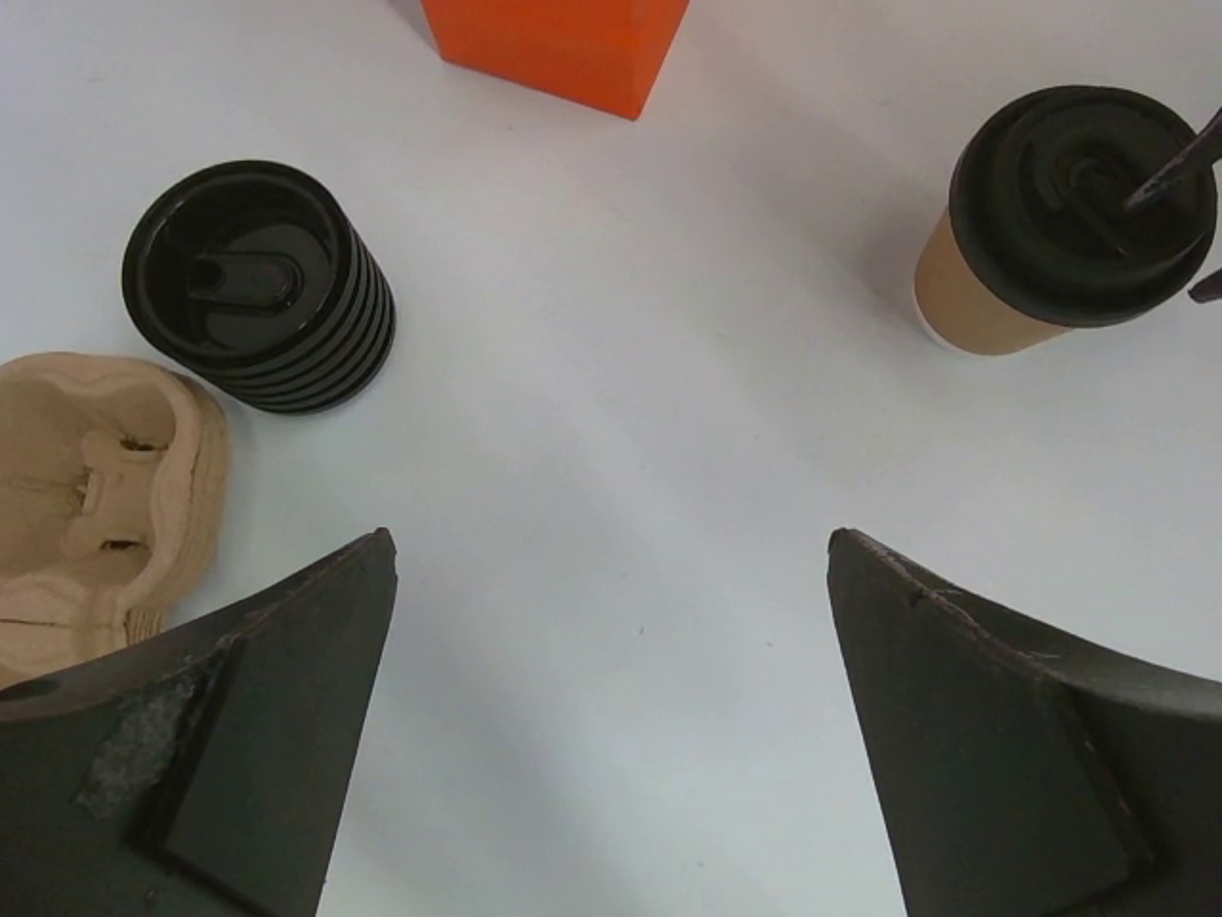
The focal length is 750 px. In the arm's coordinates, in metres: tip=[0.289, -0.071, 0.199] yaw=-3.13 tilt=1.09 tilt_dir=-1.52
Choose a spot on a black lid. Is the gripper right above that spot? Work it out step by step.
Black lid: pixel (1045, 176)
Going straight down, the gripper lands at: (642, 590)
Offset right in the image ~ 0.142 m
Offset up in the image ~ 0.132 m
Image right, in the arm's axes = (cos(yaw), sin(yaw)) = (cos(-3.13), sin(-3.13)) = (-1.000, -0.012)
Image up, in the arm's axes = (-sin(yaw), cos(yaw)) = (0.012, -1.000)
Move = offset right * image right + offset up * image up = 0.142 * (-1.000, -0.012) + 0.132 * (0.012, -1.000) = (-0.140, -0.134) m
Target = tip + move = (0.289, -0.071) + (-0.140, -0.134) = (0.149, -0.205) m
Length of the move = sqrt((-0.140)**2 + (-0.134)**2) = 0.194 m
Lined up (within 0.02 m)? 0.194 >= 0.02, so no
